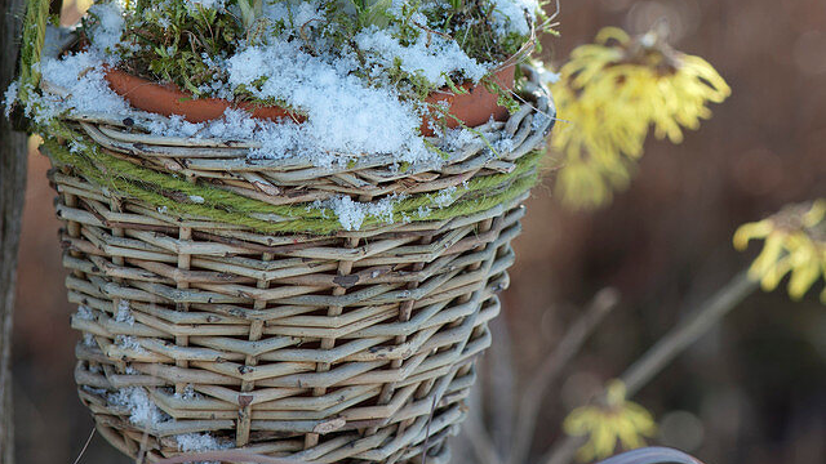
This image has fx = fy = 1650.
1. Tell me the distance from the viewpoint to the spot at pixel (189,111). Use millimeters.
I'd say 520 millimeters.
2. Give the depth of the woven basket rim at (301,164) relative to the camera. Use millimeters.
I'd say 505 millimeters.
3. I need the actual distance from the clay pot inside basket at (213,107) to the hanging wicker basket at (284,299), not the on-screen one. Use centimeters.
Just about 6.8 centimeters.
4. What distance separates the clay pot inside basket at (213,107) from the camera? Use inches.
It's roughly 20.4 inches from the lens.
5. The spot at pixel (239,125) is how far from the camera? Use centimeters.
Approximately 51.4 centimeters.
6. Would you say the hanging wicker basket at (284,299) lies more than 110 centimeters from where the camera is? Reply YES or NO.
NO
